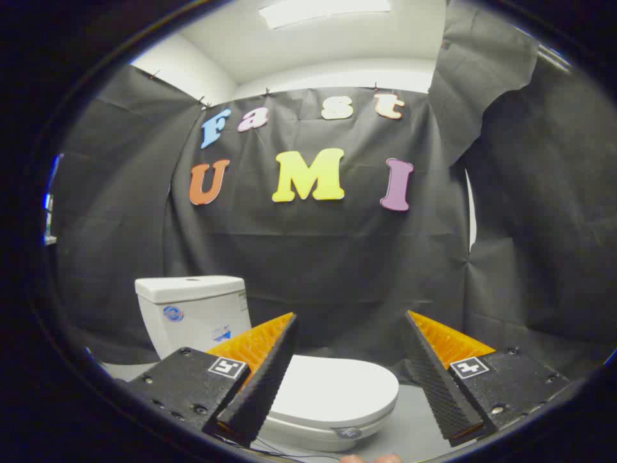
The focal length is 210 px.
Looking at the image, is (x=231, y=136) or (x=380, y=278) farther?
(x=231, y=136)

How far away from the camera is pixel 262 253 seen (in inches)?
46.30

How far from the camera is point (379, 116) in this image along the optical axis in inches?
41.75

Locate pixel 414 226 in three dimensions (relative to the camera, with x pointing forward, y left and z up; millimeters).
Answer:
(996, -555, 31)

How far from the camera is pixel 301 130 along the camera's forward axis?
3.817 ft

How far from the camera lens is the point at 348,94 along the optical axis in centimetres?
112.8

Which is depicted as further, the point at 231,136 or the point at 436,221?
the point at 231,136

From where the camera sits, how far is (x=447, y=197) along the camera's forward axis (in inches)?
35.14

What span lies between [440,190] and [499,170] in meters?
0.419

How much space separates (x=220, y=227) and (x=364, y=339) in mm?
1166

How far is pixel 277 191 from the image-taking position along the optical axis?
3.833 feet

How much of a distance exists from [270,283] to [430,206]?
3.393 feet

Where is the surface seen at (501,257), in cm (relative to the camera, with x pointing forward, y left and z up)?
(54.9, -75.5, -12.1)

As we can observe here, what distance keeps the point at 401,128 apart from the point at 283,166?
2.537 feet

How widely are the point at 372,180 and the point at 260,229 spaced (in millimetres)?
704

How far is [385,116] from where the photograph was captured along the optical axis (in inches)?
41.42

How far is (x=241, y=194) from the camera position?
4.002ft

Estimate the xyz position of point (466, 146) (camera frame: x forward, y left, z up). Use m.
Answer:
(0.668, -0.695, 0.466)

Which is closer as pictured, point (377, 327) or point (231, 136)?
point (377, 327)

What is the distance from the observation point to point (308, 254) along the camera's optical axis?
1120 mm

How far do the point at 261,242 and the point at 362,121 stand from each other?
103.5cm
